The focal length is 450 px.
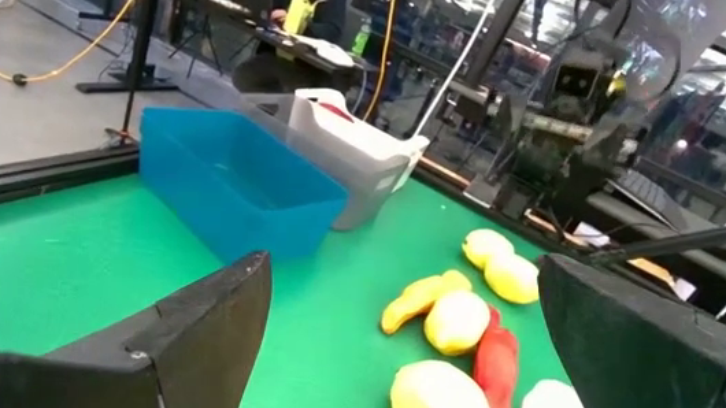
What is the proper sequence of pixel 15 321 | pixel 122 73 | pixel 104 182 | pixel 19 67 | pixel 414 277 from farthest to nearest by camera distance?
pixel 122 73
pixel 19 67
pixel 414 277
pixel 104 182
pixel 15 321

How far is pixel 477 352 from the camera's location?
37.4cm

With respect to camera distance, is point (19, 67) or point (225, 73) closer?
point (19, 67)

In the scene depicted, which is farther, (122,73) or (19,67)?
(122,73)

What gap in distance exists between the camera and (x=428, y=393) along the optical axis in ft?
0.93

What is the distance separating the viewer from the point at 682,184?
10.203 feet

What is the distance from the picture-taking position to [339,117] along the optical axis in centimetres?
62.4

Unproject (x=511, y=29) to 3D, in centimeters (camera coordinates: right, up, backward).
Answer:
(36.5, 43.0, -108.8)

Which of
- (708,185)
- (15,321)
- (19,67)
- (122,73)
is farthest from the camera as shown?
(708,185)

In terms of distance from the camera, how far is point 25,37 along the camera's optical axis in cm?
268.6

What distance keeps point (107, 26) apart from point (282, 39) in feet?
6.89

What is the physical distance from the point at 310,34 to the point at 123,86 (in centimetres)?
116.7

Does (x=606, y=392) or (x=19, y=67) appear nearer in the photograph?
(x=606, y=392)

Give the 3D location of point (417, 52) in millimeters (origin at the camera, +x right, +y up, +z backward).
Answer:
(406, 1142, -3338)

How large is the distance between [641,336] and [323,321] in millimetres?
314

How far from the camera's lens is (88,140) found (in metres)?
1.98

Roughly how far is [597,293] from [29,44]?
342.4 centimetres

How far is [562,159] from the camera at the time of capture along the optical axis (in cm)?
67.6

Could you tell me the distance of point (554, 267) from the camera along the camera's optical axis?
0.318 ft

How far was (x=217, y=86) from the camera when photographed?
3.27m

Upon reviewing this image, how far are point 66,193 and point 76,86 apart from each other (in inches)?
97.42

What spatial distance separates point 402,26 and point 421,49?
0.745ft

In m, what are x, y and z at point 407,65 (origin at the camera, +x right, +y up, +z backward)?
(0.341, 1.071, -3.409)
